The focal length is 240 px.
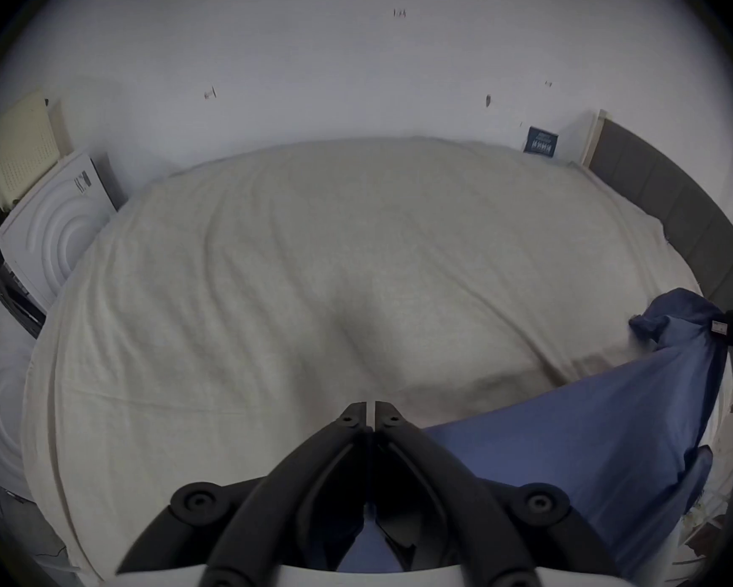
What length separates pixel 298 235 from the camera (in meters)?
0.34

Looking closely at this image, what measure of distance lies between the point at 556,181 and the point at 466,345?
27.74 inches

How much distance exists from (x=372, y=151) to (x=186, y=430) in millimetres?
693

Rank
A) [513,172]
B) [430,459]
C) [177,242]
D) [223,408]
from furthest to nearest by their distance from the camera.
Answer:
[513,172] → [177,242] → [223,408] → [430,459]

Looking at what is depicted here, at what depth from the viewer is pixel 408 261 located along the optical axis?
30.2 cm

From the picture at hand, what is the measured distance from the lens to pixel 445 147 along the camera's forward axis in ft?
2.07

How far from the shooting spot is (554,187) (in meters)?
0.51

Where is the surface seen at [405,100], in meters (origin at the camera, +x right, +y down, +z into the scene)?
(0.133, -0.654, 0.640)

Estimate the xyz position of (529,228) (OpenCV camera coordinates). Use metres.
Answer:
(0.294, -0.119, 0.362)

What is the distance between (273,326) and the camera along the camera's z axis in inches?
9.64

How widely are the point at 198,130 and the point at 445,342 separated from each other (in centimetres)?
102.9

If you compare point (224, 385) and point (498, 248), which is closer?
point (224, 385)

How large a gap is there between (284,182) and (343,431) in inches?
19.99

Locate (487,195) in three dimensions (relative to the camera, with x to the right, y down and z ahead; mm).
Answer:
(249, -202, 430)

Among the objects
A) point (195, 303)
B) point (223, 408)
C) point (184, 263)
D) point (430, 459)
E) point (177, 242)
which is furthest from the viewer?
point (177, 242)

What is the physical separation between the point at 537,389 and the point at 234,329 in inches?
13.18

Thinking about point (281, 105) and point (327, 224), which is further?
point (281, 105)

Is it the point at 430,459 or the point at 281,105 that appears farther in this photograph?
the point at 281,105

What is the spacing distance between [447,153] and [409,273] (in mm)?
514

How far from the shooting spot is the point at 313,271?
0.29m

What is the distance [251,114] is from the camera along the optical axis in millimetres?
618

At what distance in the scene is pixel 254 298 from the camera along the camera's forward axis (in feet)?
0.88

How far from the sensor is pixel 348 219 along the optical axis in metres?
0.36
